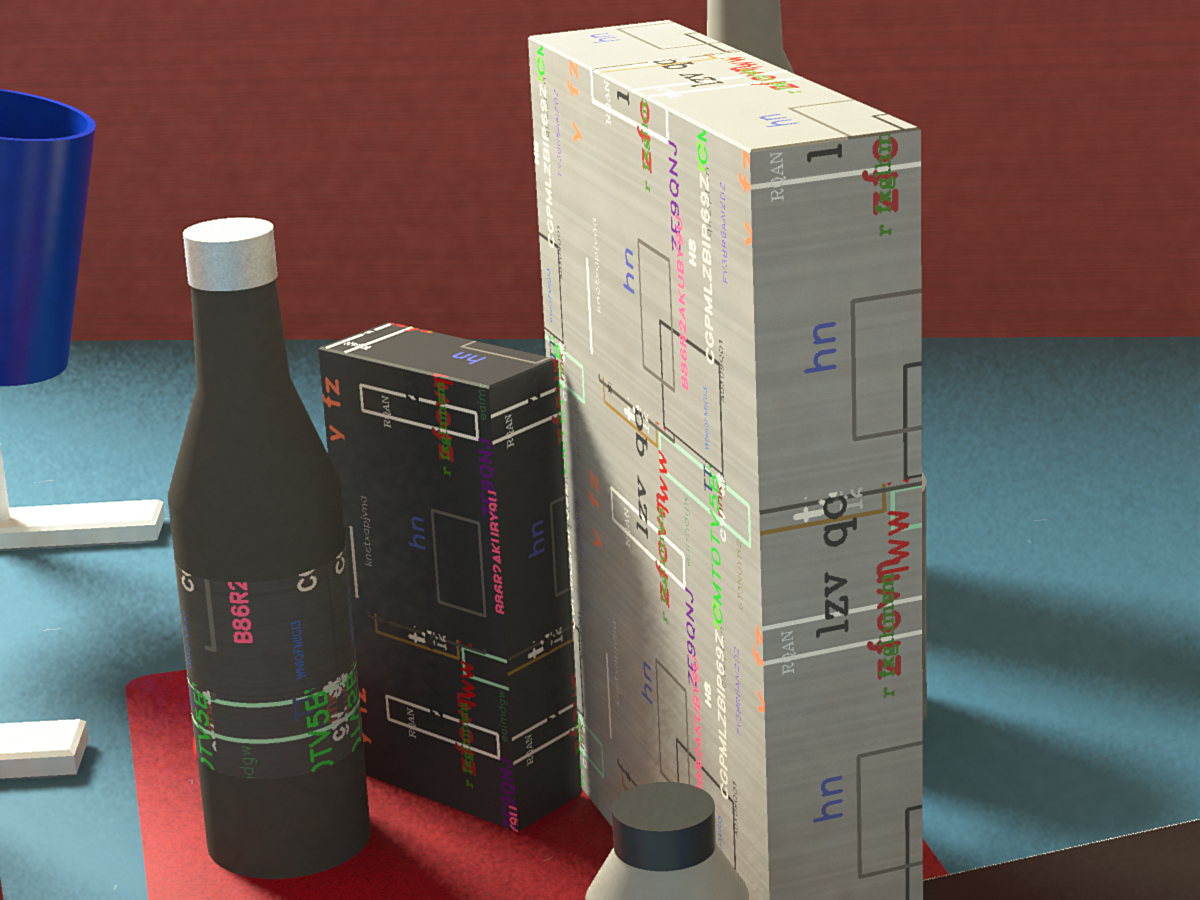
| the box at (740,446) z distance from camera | 735 millimeters |
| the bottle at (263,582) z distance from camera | 857 millimeters |
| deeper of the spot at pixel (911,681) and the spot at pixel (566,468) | the spot at pixel (566,468) |
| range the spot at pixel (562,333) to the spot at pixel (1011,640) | 287 millimeters |
